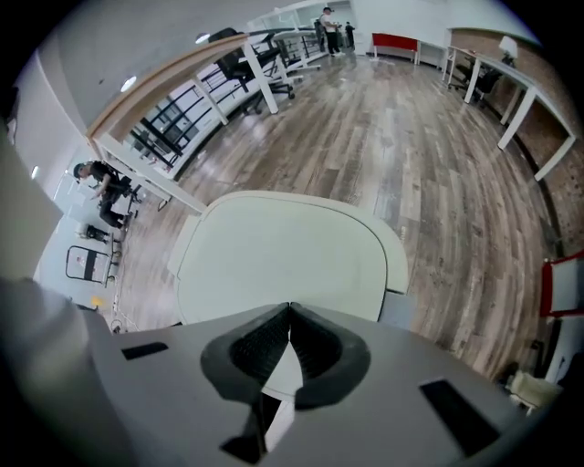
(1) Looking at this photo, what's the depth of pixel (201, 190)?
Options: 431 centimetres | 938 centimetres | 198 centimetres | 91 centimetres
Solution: 91 centimetres
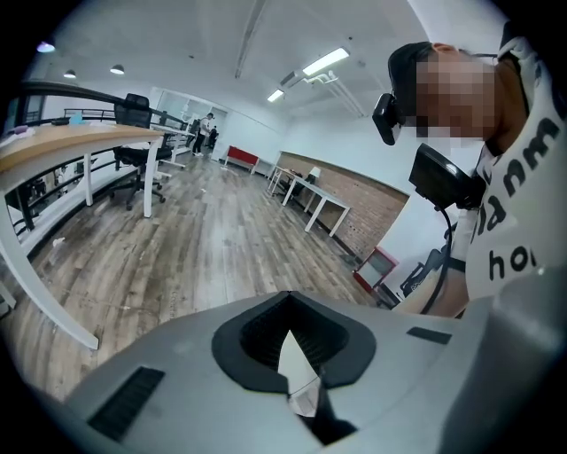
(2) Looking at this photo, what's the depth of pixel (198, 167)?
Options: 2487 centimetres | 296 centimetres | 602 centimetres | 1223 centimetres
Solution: 296 centimetres
